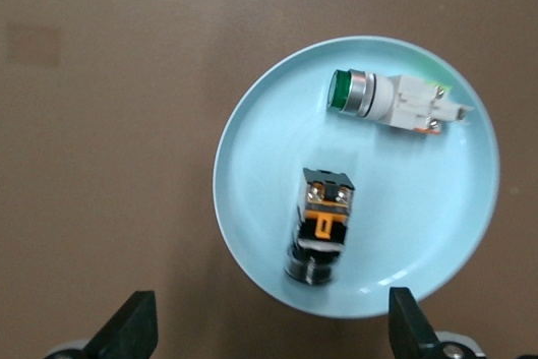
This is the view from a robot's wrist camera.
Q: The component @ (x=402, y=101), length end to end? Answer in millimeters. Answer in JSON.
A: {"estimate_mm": 82}
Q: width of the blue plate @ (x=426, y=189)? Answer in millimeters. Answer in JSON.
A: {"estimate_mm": 184}
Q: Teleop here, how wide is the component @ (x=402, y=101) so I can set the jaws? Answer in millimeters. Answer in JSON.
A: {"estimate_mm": 29}
